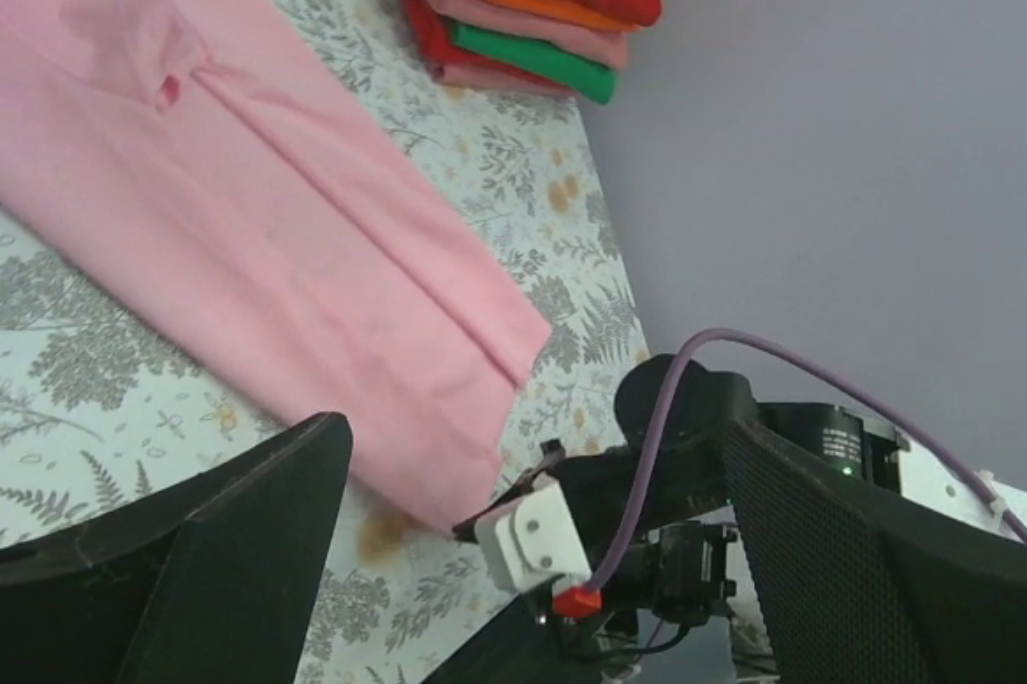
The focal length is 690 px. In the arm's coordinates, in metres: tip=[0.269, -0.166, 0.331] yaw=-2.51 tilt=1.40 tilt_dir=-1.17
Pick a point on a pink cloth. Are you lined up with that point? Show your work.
Pink cloth: at (176, 143)
Spot straight below the gripper: (7, 534)
Offset right in the image ≈ 0.025 m
Offset up in the image ≈ 0.241 m
Image right, in the arm's axes = (cos(yaw), sin(yaw)) = (cos(-2.51), sin(-2.51)) = (-0.807, -0.590)
Image up, in the arm's axes = (-sin(yaw), cos(yaw)) = (0.590, -0.807)
Move = offset right · image right + offset up · image up = 0.025 · (-0.807, -0.590) + 0.241 · (0.590, -0.807) = (0.122, -0.209) m
Goal = tip + move = (0.269, -0.166) + (0.122, -0.209) = (0.391, -0.375) m
Length of the move = √(0.122² + (-0.209)²) = 0.242 m
Lined up (within 0.02 m)? 0.242 ≥ 0.02, so no
